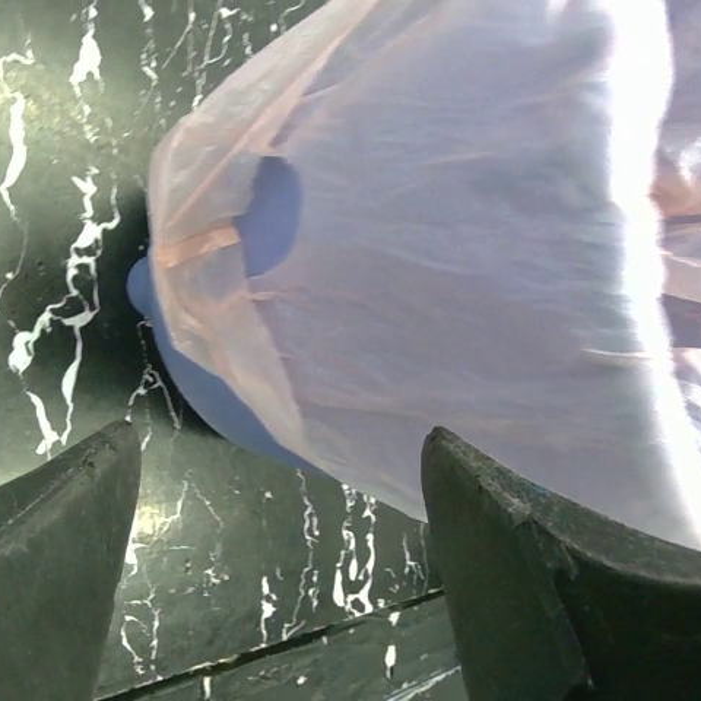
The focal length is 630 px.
Relative to my fingertips, how far to the side is the trash bag @ (414, 181)?
Options: left by 1.3 in | right by 1.3 in
right by 1.3 in
Along the gripper's forward direction, how far do the fingertips have left to the trash bag @ (414, 181)?
Options: 3.7 in | 1.9 in
1.9 in
